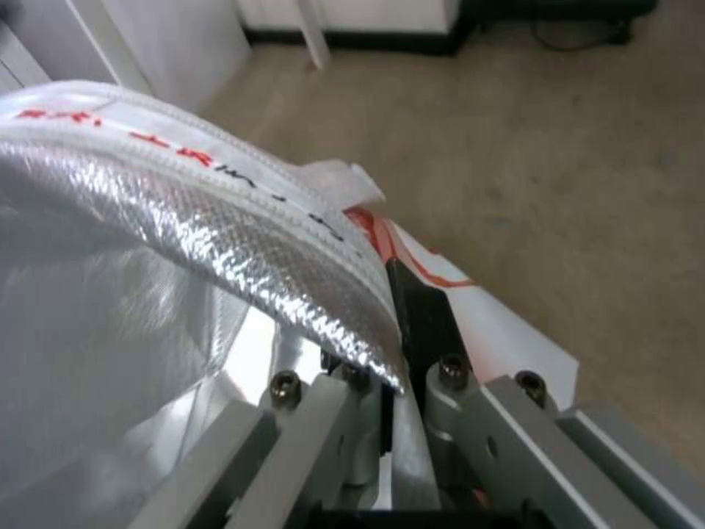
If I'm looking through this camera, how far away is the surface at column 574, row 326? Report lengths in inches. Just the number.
20.7
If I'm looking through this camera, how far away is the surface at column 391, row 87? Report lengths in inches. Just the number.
39.0
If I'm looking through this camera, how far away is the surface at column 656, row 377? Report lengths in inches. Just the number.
18.1
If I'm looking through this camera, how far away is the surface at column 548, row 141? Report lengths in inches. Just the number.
28.1
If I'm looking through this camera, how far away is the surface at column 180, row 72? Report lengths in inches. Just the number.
50.2
